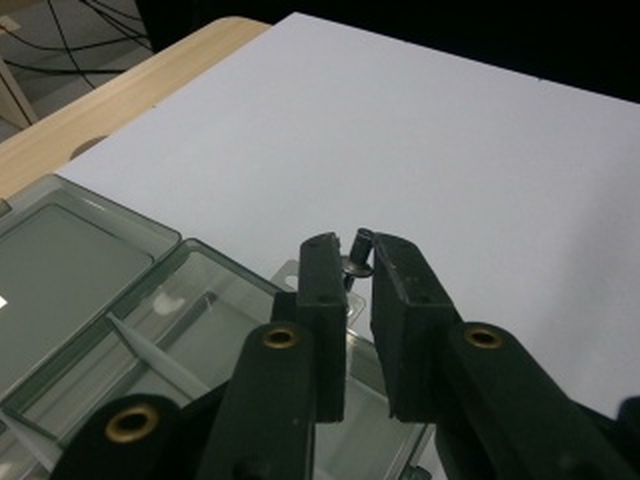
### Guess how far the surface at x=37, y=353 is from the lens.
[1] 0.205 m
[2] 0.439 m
1

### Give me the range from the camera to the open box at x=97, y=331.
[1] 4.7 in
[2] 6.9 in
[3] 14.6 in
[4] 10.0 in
2

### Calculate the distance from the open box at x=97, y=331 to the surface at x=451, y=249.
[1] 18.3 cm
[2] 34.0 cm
1

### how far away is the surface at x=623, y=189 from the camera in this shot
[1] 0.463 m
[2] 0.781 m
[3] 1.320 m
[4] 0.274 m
4

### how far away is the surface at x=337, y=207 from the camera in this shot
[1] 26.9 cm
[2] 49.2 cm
1

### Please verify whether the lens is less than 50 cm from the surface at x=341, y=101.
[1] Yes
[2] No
1

